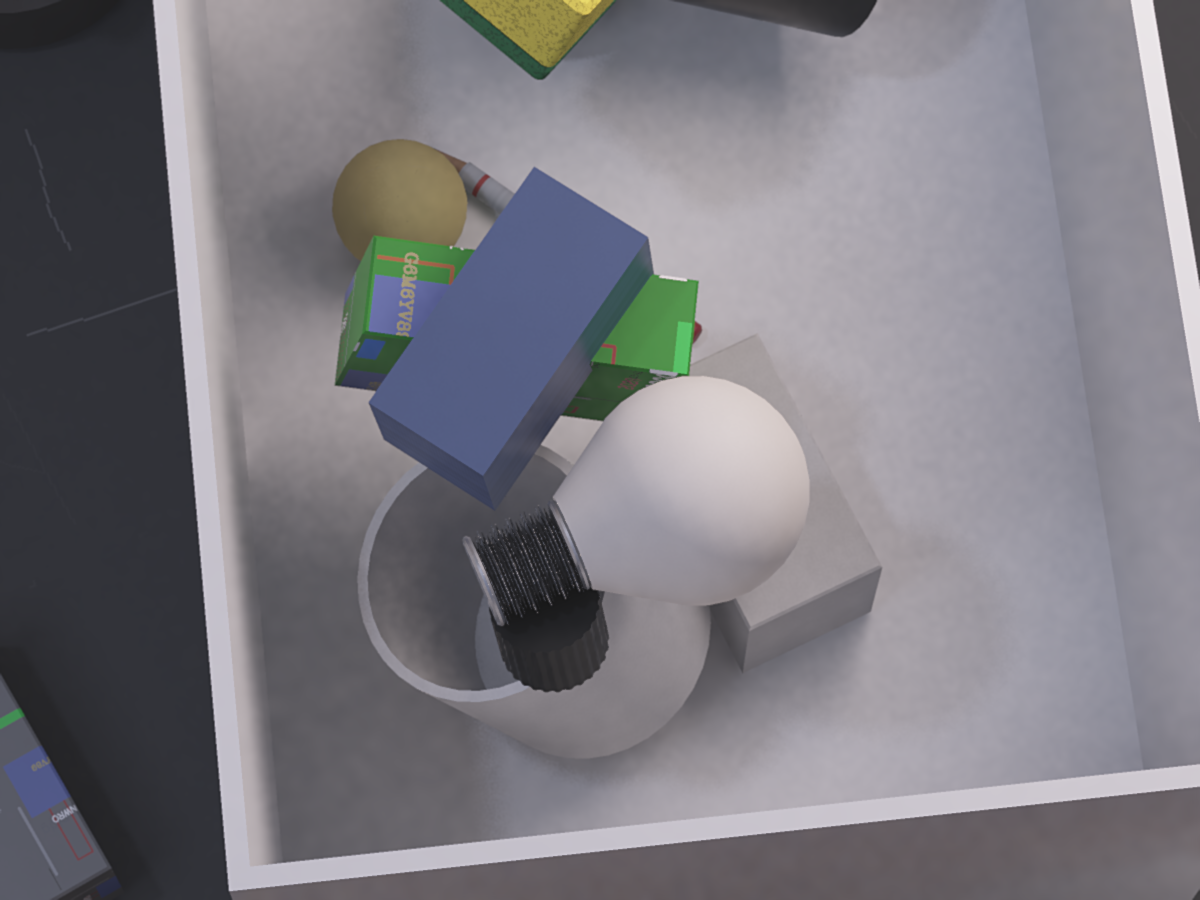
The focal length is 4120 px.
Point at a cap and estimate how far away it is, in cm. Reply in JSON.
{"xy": [554, 639], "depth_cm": 106.5}
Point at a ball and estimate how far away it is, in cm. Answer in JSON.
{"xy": [399, 196], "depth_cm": 119.9}
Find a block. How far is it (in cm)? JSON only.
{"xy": [512, 338], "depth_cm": 106.4}
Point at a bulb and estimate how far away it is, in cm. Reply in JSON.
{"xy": [662, 504], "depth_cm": 103.6}
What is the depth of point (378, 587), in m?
1.128
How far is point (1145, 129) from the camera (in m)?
1.079
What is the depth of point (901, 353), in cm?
122.7
